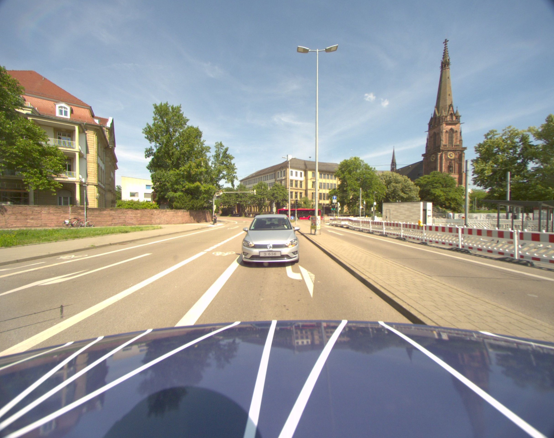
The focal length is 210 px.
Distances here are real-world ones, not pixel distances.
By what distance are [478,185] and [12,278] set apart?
67.7 metres

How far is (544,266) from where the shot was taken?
6.34m

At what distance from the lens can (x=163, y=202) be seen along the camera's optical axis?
63324mm

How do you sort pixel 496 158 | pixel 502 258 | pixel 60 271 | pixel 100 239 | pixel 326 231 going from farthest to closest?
1. pixel 496 158
2. pixel 326 231
3. pixel 100 239
4. pixel 502 258
5. pixel 60 271

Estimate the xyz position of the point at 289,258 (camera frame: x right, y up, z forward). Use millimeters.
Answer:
(383, -1178, 6201)

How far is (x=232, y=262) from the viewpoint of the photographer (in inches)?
296

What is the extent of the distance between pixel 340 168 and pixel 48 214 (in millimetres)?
70642

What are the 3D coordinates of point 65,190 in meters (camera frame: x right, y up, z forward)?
(-31.97, 4.26, 30.93)

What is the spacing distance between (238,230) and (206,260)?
1470 cm

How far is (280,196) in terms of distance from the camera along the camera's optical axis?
228 ft

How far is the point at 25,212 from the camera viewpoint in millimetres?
19998

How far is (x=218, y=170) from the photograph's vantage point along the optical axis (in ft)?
132

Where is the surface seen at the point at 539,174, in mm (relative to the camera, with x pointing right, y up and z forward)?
(53095, 8982, 42537)

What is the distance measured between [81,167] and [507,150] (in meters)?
81.0

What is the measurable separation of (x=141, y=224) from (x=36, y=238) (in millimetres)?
14287

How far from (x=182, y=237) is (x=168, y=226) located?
43.0ft

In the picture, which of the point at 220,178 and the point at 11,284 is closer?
the point at 11,284

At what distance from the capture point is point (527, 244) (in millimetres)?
6734

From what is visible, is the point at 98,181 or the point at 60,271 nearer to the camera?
the point at 60,271

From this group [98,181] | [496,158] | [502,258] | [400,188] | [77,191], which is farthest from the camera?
[400,188]

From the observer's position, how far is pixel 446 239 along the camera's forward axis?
1362cm

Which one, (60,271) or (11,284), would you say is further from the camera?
(60,271)

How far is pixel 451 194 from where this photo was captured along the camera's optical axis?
77274mm
